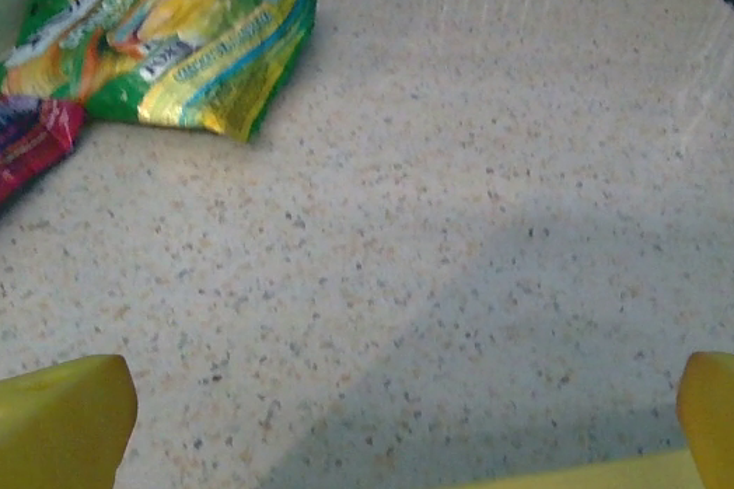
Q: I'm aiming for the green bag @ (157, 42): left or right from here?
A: Left, judging by the image.
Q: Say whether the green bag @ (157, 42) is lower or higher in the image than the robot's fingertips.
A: The green bag @ (157, 42) is higher in the image.
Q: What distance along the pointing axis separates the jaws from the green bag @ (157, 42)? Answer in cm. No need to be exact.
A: The green bag @ (157, 42) is 19 cm ahead.
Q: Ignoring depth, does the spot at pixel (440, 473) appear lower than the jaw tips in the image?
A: Yes.
